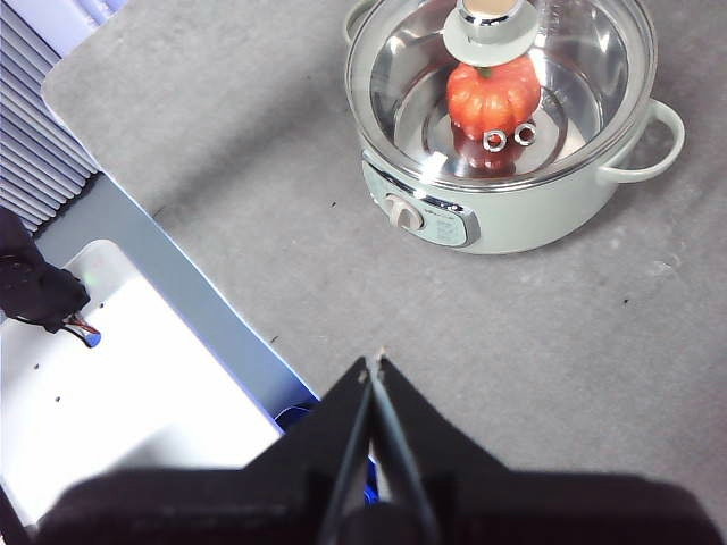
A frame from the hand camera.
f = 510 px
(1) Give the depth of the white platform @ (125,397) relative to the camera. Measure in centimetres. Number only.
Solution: 51.7
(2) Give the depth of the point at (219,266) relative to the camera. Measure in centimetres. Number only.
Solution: 55.7
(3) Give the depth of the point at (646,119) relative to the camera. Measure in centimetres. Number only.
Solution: 38.6
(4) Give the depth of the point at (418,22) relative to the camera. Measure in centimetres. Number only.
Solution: 47.4
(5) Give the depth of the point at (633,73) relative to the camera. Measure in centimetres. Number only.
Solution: 39.0
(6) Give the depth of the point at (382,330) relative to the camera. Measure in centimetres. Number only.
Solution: 49.3
